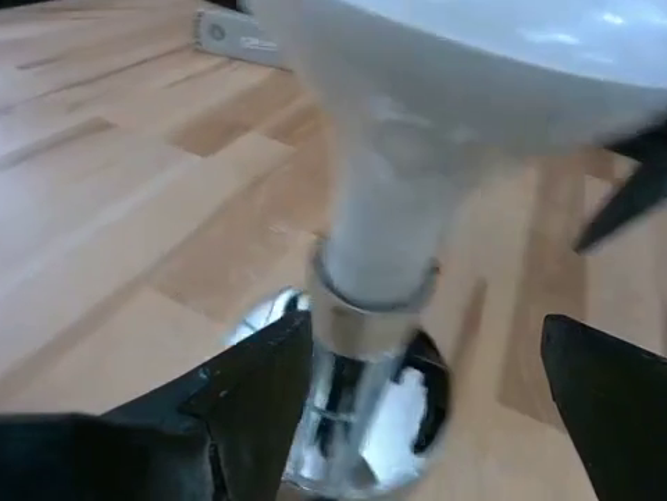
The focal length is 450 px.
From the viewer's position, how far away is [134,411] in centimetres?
6.4

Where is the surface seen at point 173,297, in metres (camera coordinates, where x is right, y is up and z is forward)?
(-0.082, -0.024, 0.240)

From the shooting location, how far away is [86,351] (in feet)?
0.682

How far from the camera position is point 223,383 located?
71mm

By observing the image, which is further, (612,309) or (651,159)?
(612,309)

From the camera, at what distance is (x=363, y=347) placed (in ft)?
0.471

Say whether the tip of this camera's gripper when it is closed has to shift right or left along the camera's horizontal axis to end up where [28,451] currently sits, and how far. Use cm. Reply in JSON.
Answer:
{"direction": "left", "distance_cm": 4.4}

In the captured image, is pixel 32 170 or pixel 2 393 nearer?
pixel 2 393

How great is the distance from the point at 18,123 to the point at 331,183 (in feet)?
0.712

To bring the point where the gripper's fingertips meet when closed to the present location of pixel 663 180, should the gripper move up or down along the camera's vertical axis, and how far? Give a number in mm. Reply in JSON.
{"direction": "up", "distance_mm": 52}

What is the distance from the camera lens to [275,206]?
0.315m

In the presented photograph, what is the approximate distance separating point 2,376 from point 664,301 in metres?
0.383

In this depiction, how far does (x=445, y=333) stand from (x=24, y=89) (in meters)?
0.356

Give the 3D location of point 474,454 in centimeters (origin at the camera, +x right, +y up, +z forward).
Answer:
(6.6, -9.6, 20.5)

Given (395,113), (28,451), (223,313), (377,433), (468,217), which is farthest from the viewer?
(468,217)

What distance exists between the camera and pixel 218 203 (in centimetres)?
30.5

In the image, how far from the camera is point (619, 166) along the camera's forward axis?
46.4cm

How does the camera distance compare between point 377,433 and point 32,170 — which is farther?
point 32,170

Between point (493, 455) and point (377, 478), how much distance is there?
67 millimetres

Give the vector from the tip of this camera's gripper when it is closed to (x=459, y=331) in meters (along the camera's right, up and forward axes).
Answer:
(0.055, -0.029, 0.154)

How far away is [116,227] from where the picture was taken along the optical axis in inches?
10.60

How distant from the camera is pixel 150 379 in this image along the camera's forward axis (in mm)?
204

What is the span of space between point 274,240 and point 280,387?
0.207 meters

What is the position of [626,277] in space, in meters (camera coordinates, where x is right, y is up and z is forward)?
(0.214, -0.020, 0.309)

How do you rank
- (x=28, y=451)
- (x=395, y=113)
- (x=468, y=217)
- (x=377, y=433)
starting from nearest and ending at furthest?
(x=28, y=451)
(x=395, y=113)
(x=377, y=433)
(x=468, y=217)

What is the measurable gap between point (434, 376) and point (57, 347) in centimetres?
16.9

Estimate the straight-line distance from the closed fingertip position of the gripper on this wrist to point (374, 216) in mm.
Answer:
30
